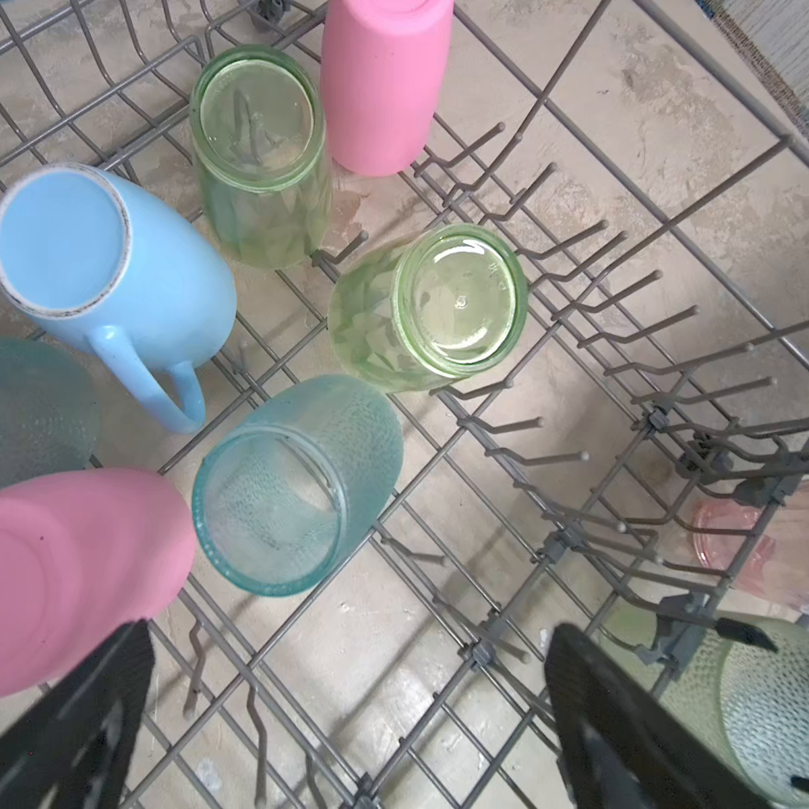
Would the light-blue handled mug at (104, 265) make it through a 0.1 meters-wide passage?
Answer:
Yes.
Order the opaque pink tumbler at (383, 38) and the light-blue handled mug at (104, 265) by distance to the camera: which is closest?
Answer:
The light-blue handled mug.
From the light-blue handled mug at (104, 265), how far is the opaque pink tumbler at (383, 38), in m? Roughly is fine.
Answer:
0.17 meters.
